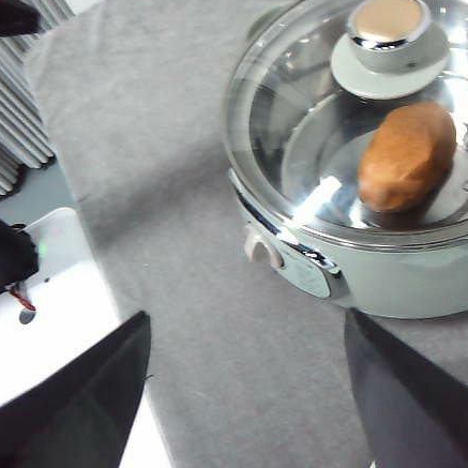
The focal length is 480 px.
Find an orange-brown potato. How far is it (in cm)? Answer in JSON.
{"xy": [406, 160], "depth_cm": 33.2}
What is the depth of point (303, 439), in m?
0.36
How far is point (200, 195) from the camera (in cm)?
49.5
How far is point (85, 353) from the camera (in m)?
0.10
